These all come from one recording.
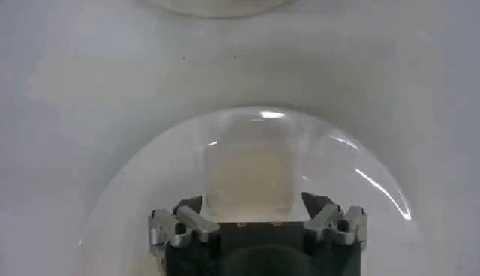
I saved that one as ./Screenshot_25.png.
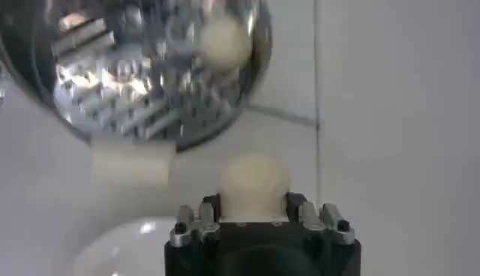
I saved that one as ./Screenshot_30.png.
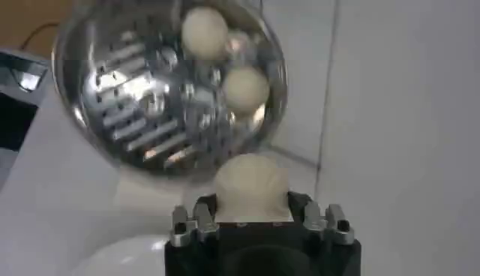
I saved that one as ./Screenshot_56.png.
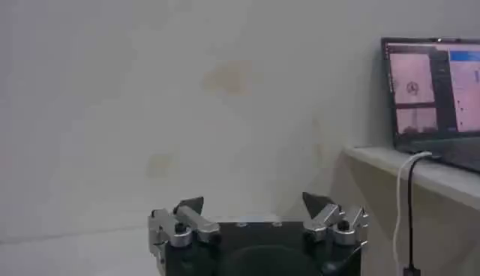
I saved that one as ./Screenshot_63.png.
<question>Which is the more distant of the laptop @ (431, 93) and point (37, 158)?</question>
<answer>the laptop @ (431, 93)</answer>
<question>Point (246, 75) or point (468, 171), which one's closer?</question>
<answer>point (468, 171)</answer>
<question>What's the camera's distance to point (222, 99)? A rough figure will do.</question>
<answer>541 millimetres</answer>
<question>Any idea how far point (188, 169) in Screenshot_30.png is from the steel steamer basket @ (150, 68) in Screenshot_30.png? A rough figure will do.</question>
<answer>200 millimetres</answer>
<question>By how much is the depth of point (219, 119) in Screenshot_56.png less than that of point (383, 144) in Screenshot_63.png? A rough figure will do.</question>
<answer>258 millimetres</answer>
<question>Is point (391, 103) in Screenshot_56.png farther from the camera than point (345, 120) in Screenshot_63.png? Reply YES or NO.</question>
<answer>NO</answer>
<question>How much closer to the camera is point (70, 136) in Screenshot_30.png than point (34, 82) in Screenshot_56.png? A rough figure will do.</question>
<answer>538 millimetres</answer>
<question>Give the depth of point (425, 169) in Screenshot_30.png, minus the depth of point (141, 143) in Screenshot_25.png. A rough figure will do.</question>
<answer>355 millimetres</answer>
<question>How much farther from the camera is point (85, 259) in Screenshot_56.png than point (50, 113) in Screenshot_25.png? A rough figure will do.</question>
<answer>169 millimetres</answer>
